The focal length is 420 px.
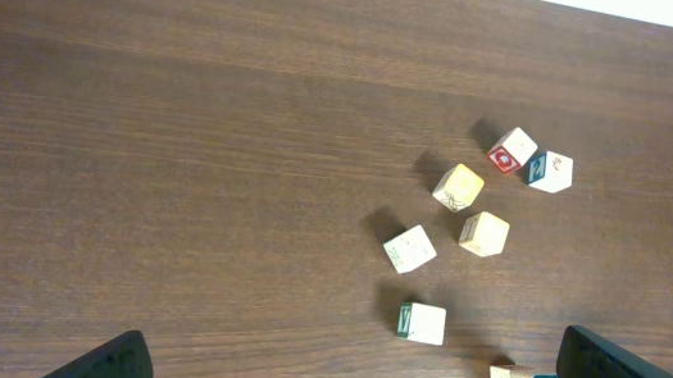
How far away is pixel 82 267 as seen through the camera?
1.084ft

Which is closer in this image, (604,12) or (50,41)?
(50,41)

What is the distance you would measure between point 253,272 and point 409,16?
32.1 centimetres

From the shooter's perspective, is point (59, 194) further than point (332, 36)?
No

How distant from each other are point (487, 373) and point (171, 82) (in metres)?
0.390

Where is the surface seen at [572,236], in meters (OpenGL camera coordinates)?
(0.249, -0.050, -0.423)

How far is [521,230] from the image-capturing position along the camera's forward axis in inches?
16.27

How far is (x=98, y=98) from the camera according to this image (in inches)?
14.62

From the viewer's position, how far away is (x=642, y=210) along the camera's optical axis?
1.477ft

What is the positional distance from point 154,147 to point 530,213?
366 mm

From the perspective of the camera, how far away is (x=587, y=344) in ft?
0.267

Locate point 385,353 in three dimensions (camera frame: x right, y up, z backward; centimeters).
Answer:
(4.2, -14.2, -35.3)

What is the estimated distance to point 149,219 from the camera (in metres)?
0.350

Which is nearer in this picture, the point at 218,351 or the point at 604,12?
the point at 218,351

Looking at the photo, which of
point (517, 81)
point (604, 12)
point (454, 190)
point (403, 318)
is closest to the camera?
point (403, 318)

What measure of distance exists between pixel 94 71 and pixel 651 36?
655 mm

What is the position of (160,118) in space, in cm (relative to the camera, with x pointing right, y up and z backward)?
(-15.4, 6.2, -37.6)

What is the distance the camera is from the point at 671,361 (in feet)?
1.322

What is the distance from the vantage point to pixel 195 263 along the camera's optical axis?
0.346 metres

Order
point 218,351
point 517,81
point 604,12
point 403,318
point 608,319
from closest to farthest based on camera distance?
point 218,351 → point 403,318 → point 608,319 → point 517,81 → point 604,12

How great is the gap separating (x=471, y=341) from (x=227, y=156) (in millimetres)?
277

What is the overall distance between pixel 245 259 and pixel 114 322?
108 mm

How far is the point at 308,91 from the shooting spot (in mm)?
412
